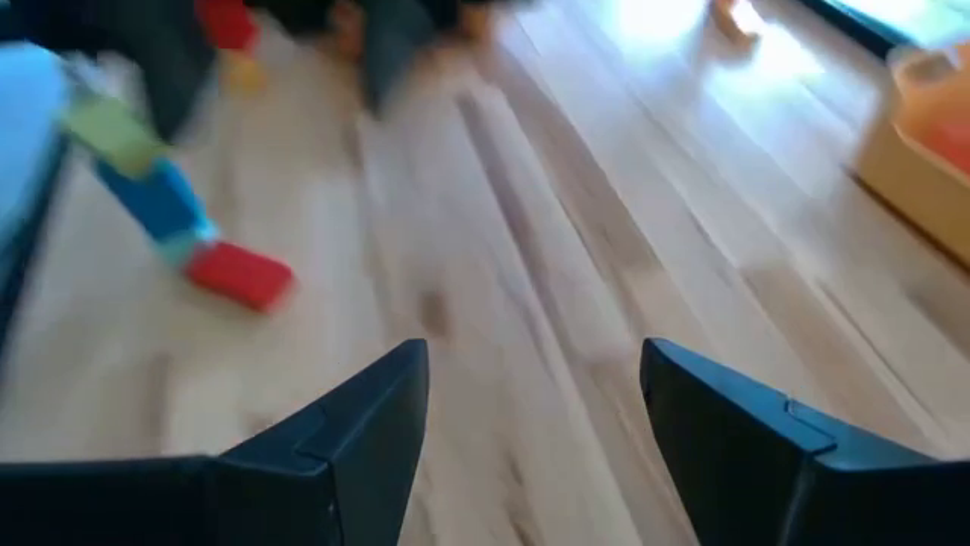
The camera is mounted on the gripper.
In the image, the sideways direction away from the blue block located at column 159, row 199 for the gripper is right.
Direction to move the gripper sideways, away from the red block located at column 244, row 275: right.
